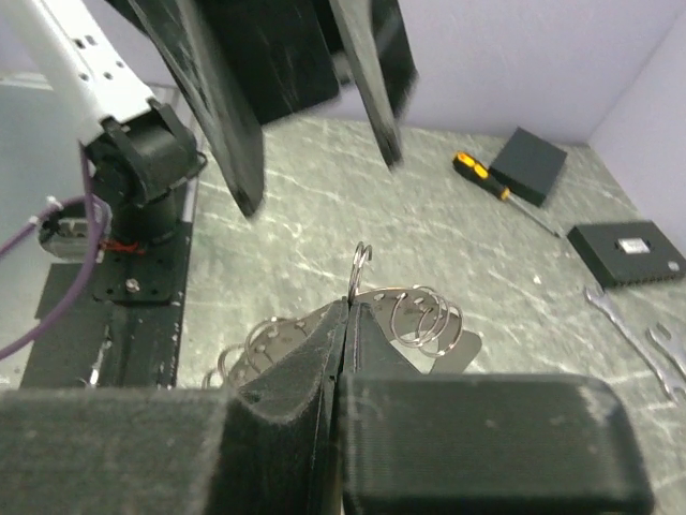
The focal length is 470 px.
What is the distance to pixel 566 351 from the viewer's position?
53.2cm

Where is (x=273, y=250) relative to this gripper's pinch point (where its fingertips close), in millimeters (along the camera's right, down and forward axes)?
(-83, -26, 400)

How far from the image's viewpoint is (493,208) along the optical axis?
2.227 ft

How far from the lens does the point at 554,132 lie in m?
0.86

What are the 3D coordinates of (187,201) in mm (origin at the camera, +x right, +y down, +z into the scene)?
(-187, -68, 573)

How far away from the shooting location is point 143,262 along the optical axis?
0.49 m

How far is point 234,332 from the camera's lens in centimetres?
47.2

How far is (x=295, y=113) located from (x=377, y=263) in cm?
38.0

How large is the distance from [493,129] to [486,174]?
185 millimetres

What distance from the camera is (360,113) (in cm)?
76.4

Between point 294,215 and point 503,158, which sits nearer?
point 294,215

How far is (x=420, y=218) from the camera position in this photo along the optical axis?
63.6 cm

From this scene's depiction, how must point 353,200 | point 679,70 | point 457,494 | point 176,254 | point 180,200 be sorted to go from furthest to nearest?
point 679,70 > point 353,200 > point 180,200 > point 176,254 > point 457,494

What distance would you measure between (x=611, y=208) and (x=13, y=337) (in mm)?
818

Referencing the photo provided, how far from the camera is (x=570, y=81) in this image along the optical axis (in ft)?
2.54

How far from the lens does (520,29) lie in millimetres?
695

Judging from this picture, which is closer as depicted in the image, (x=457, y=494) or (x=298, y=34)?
(x=457, y=494)

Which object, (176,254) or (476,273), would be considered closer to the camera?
(176,254)

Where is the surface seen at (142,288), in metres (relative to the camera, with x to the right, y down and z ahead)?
(-0.199, 0.030, 0.473)

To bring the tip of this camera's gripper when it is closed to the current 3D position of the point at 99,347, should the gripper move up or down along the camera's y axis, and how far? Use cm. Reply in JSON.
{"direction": "down", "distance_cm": 6.3}

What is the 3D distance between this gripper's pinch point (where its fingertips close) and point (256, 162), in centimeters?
6.0

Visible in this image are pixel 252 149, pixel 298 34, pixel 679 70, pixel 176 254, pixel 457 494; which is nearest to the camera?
pixel 457 494

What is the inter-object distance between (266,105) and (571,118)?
815mm

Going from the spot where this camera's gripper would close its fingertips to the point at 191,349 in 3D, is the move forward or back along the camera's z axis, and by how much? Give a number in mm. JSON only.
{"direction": "forward", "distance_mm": 302}

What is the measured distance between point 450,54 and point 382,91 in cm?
66.2

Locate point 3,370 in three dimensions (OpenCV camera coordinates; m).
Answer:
(-0.284, 0.095, 0.404)

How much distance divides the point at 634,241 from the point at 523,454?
75.2 cm
